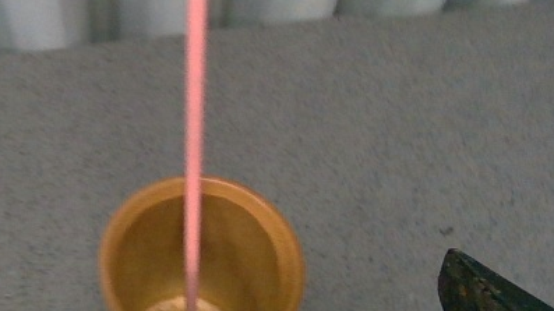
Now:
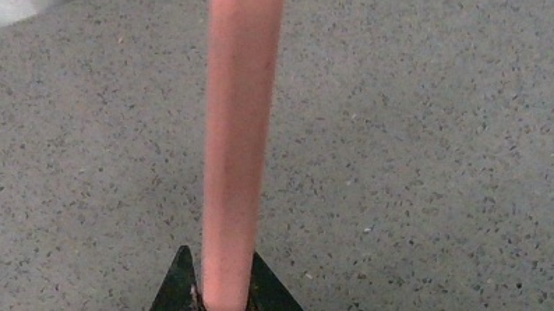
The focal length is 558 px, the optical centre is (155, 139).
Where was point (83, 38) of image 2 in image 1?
[97, 68]
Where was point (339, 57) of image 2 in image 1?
[274, 110]
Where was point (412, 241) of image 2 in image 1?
[308, 225]
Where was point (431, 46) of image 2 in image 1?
[335, 114]
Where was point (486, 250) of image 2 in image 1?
[354, 236]
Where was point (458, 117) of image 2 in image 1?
[346, 158]
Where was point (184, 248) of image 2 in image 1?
on the gripper
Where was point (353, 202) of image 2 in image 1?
[273, 197]
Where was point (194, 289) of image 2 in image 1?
on the gripper
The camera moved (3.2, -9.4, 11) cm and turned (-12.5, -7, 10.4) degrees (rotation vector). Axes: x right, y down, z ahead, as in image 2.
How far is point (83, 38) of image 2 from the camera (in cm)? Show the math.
Match in image 1: (97, 68)
Lens distortion: small
With the camera's turn undone = (97, 68) rotated by (12.5, 7, -10.4) degrees = (140, -54)
Shift in y = -54 - 38 = -92 px
Pixels from centre = -54 - 139 = -193 px
Depth = (focal length * move down - pixels from centre * move ahead) / shift = (558 * (-9.4) - (-193) * 11) / (-92) = (-5245.2 - (-2123)) / (-92) = -3122.2 / (-92) = 33.9 cm
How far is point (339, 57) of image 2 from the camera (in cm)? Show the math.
Match in image 1: (274, 110)
Lens distortion: small
With the camera's turn undone = (274, 110) rotated by (12.5, 7, -10.4) degrees = (335, -48)
Shift in y = -48 - 57 = -105 px
Pixels from centre = -48 - 139 = -187 px
Depth = (focal length * move down - pixels from centre * move ahead) / shift = (558 * (-9.4) - (-187) * 11) / (-105) = (-5245.2 - (-2057)) / (-105) = -3188.2 / (-105) = 30.4 cm
